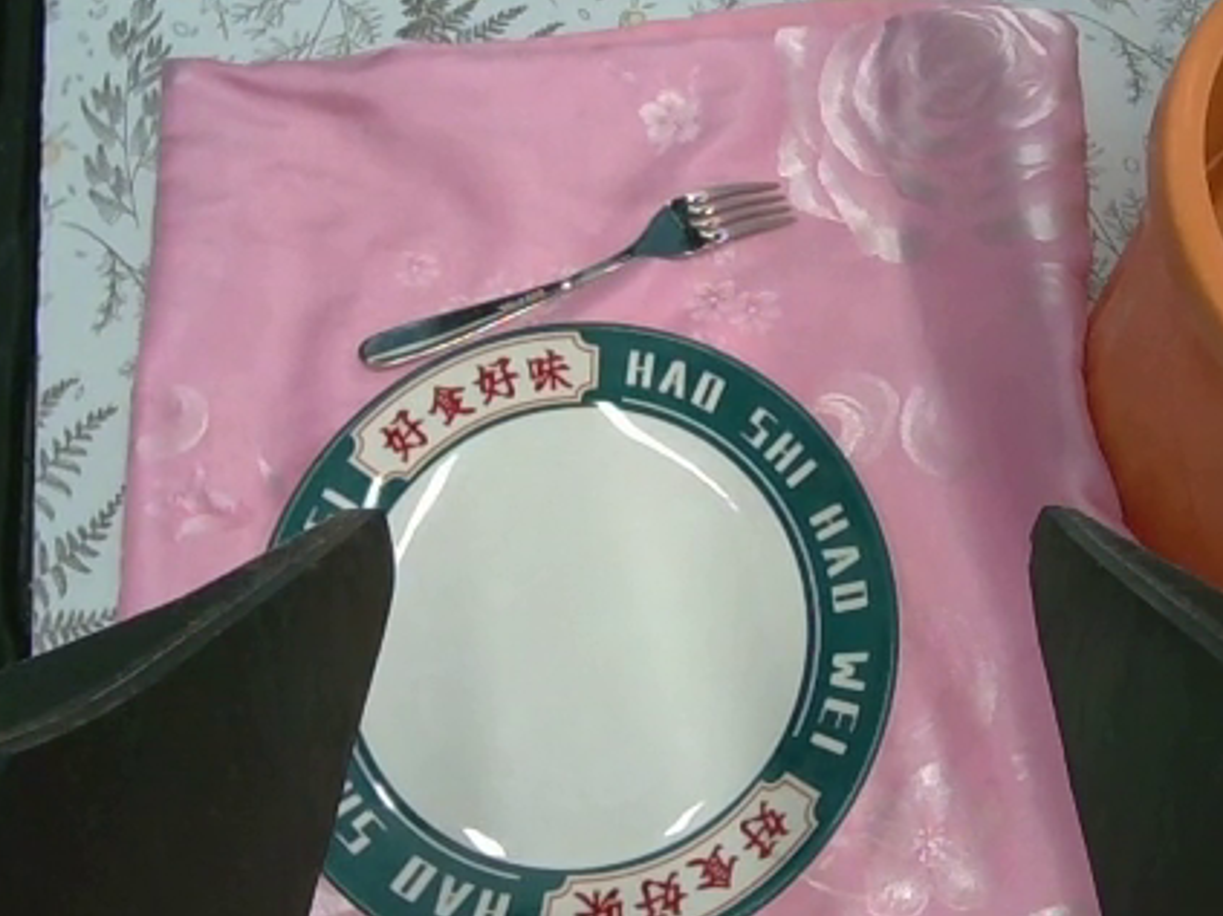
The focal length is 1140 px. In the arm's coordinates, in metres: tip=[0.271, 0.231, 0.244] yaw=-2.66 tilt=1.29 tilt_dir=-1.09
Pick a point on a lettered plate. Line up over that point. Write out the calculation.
Lettered plate: at (631, 703)
Where the gripper would land: (713, 744)
Gap right in the picture ≈ -0.025 m
Gap up in the picture ≈ 0.012 m
Picture right, in the arm's axes = (cos(yaw), sin(yaw)) = (cos(-2.66), sin(-2.66)) = (-0.886, -0.463)
Picture up, in the arm's axes = (-sin(yaw), cos(yaw)) = (0.463, -0.886)
Move = gap right × picture right + gap up × picture up = -0.025 × (-0.886, -0.463) + 0.012 × (0.463, -0.886) = (0.028, 0.001) m
New position = tip + move = (0.271, 0.231) + (0.028, 0.001) = (0.299, 0.232) m
Length of the move = √(0.028² + 0.001²) = 0.028 m
Already lined up (within 0.02 m)? 0.028 ≥ 0.02, so no
